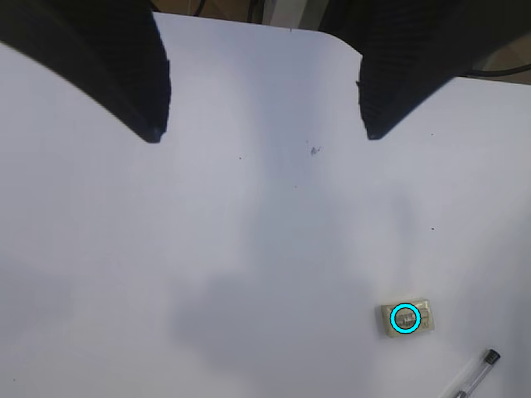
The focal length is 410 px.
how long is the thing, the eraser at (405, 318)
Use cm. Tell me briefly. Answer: Maybe 3 centimeters.
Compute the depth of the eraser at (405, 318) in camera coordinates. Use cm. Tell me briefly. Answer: I'd say 29 centimeters.
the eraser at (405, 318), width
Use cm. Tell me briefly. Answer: I'd estimate 2 centimeters.
